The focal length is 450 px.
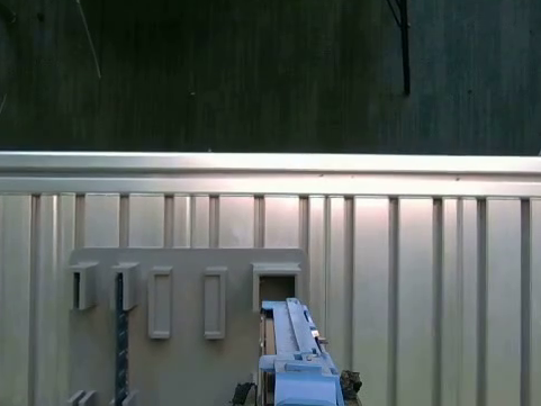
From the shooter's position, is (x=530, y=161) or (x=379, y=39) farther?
(x=379, y=39)

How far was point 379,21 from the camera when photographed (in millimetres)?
1251

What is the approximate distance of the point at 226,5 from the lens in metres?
1.244

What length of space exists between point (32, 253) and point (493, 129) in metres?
1.217

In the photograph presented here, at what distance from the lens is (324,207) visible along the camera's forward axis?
396 mm

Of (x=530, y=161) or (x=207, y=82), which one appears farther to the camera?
(x=207, y=82)

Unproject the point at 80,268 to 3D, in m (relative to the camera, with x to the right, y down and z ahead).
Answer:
(-0.155, 0.053, 0.359)

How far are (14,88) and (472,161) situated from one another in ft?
4.103

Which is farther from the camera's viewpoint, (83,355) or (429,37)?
(429,37)

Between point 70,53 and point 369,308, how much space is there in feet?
3.850

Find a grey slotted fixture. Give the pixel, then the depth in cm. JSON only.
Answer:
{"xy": [190, 313], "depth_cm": 37.8}

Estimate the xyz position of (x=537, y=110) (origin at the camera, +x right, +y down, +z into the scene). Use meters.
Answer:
(0.748, -0.258, 1.249)

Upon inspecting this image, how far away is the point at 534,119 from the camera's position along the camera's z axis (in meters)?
1.247

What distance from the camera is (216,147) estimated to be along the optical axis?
122.2 centimetres

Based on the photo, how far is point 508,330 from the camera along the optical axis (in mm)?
392

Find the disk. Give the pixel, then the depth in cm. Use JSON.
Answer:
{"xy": [296, 372], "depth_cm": 13.3}

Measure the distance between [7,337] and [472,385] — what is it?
414 mm

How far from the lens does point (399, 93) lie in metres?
1.241

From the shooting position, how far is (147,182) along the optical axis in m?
0.393
